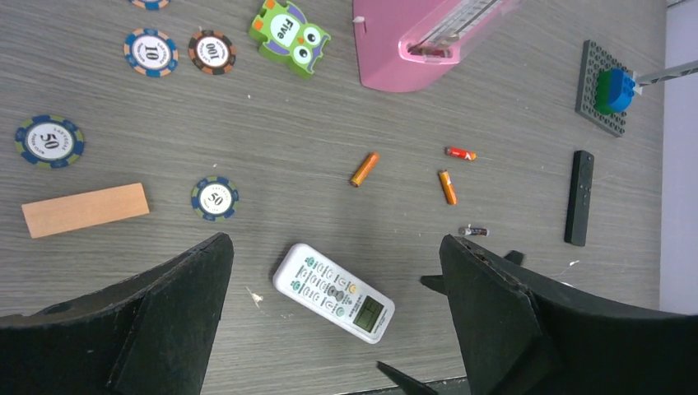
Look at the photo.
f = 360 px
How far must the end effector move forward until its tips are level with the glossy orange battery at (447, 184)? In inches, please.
around 8.2 inches
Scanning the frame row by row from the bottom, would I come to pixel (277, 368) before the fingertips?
yes
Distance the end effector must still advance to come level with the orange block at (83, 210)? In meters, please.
around 0.080 meters
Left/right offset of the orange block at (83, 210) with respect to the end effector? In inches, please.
left by 7.6 inches
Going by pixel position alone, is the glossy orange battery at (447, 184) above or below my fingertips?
above
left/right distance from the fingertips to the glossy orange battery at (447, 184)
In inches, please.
right by 4.9 inches
